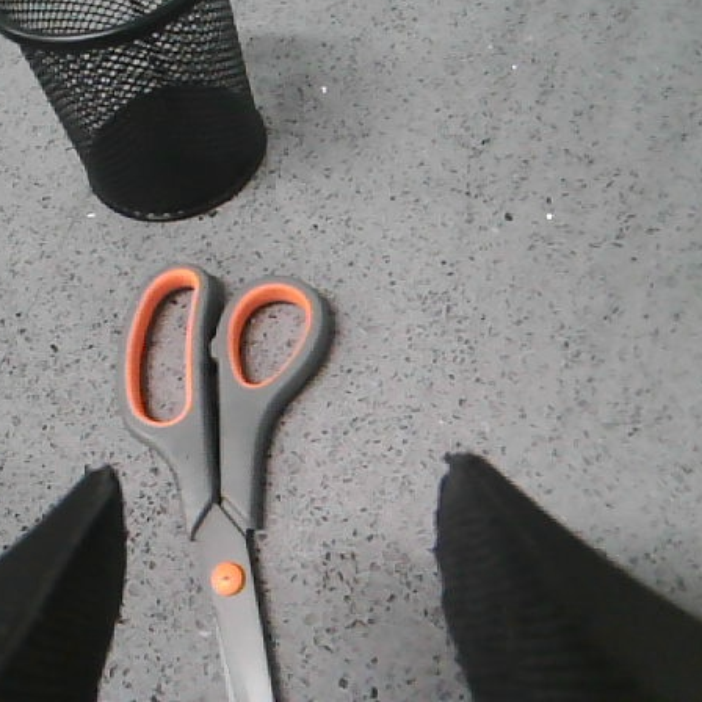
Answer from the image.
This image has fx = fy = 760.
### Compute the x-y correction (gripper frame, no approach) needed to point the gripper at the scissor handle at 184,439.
left by 3.3 cm and down by 6.0 cm

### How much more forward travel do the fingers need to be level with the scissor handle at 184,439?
12.7 cm

